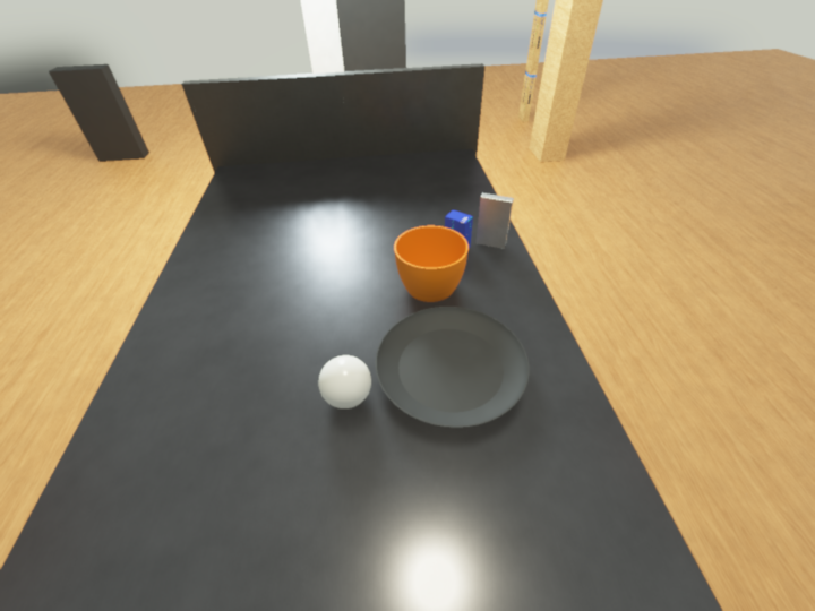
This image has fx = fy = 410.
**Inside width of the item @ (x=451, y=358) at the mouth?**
About 6 inches.

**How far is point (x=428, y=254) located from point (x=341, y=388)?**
About 10 inches.

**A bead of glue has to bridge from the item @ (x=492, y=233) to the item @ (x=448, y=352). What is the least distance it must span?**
About 6 inches.

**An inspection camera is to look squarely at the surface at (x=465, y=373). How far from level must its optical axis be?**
About 90°.

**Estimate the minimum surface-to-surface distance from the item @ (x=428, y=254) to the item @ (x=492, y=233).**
About 3 inches.

